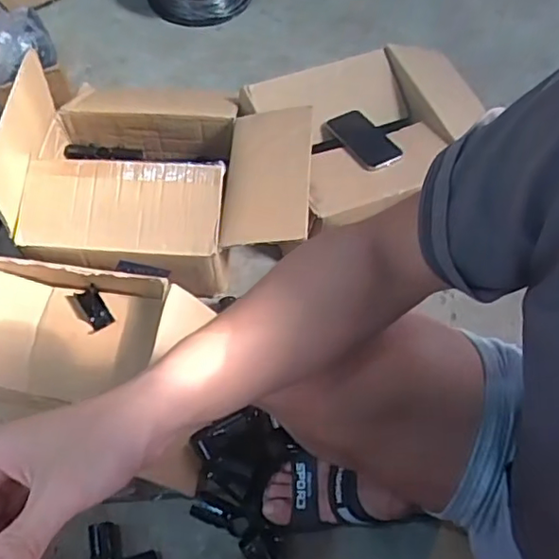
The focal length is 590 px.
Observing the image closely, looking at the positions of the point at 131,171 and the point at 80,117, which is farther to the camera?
the point at 80,117

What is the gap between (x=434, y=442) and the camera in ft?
1.756

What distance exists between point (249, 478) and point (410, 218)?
482 millimetres

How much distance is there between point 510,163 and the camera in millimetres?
350

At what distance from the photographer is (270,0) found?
4.497 feet

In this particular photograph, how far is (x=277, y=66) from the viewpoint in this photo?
1332 mm

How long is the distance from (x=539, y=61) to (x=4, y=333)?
1.367 m

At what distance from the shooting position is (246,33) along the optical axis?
1324 millimetres

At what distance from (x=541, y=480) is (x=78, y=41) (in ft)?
4.007

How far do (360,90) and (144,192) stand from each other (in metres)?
0.480

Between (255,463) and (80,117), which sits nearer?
(255,463)

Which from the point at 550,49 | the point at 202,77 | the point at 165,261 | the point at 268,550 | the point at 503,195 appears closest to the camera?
the point at 503,195

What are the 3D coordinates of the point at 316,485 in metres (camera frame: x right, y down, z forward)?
(0.048, 0.271, 0.780)

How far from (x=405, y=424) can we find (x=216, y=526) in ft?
1.352

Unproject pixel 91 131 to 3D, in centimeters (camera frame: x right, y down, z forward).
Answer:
(-32.7, -25.6, 102.2)

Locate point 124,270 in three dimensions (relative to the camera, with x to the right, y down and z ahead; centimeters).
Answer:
(-23.1, -1.4, 87.6)

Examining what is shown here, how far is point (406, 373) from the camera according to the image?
1.675 feet

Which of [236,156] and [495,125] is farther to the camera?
[236,156]

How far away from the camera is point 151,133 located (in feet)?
3.393

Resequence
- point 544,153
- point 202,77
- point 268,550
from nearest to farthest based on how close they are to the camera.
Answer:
point 544,153
point 268,550
point 202,77

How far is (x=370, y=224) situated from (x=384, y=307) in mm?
65

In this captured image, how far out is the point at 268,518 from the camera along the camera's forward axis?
80.0 centimetres

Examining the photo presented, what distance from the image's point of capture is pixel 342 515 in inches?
30.28
